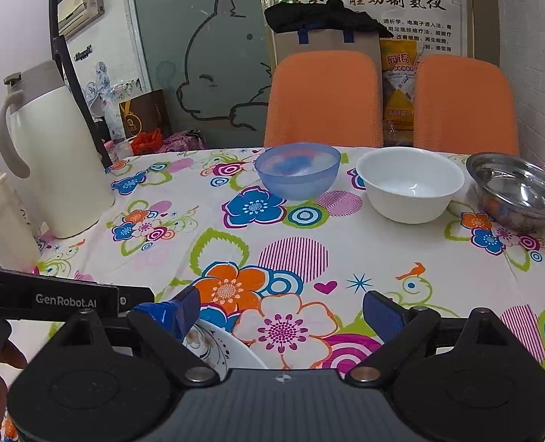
1. Which of these is closer to the viewer: the wall poster at (417,17) or the stainless steel bowl at (519,189)?
A) the wall poster
B) the stainless steel bowl
B)
2. Which lies at the greater depth: the black bar at (65,301) or the point at (154,433)?
A) the black bar at (65,301)
B) the point at (154,433)
A)
3. Need the closer of the cream thermos jug at (57,157) and the point at (112,139) to the camera.
A) the point at (112,139)
B) the cream thermos jug at (57,157)
B)
4. Quick one: the white plate at (218,348) nearer the lens than the flowered tablecloth at (360,248)?
A) No
B) Yes
B)
5. Identify the one closer to the camera: the white bowl at (410,183) or the point at (112,154).
A) the point at (112,154)
B) the white bowl at (410,183)
B)
